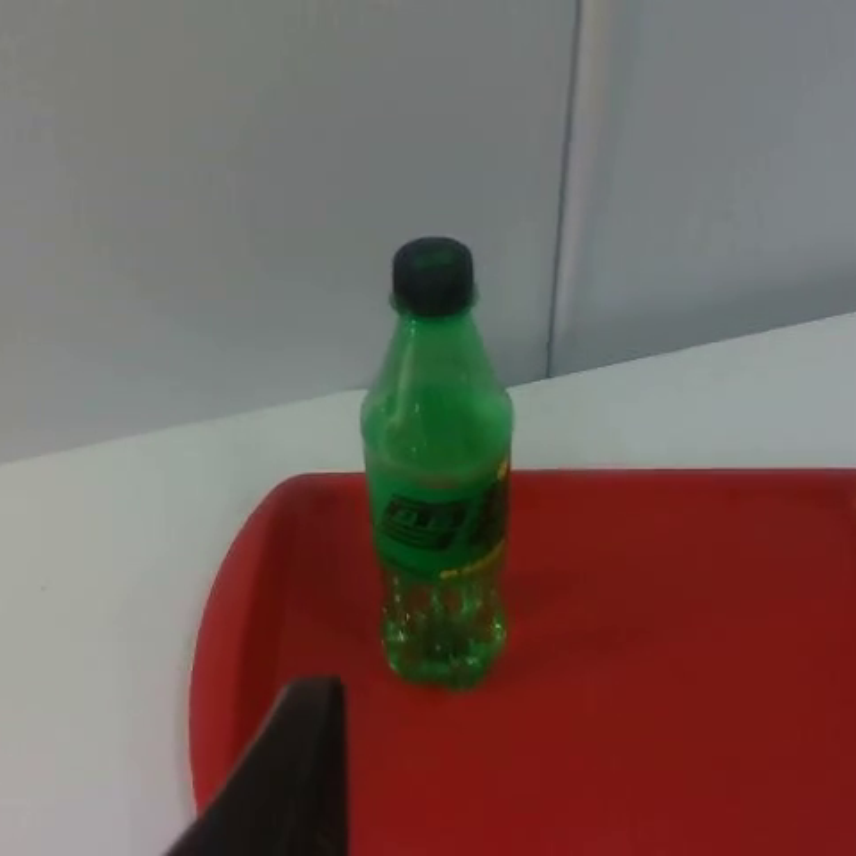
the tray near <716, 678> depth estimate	20.7 inches
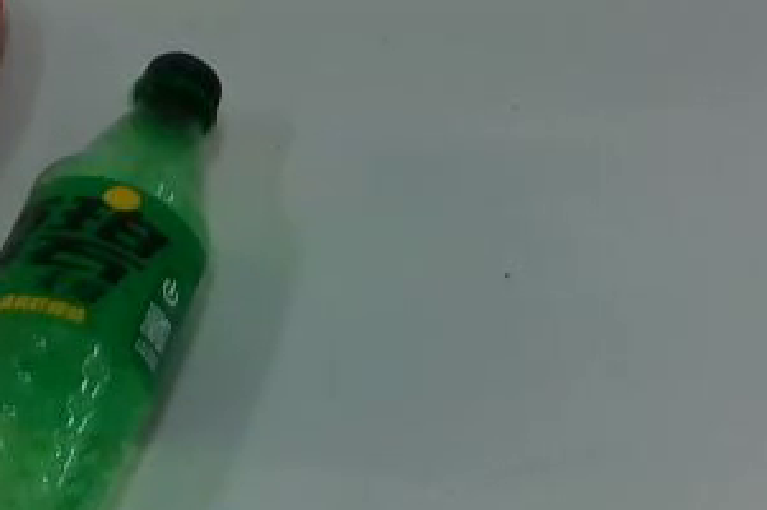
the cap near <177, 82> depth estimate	21.4 inches
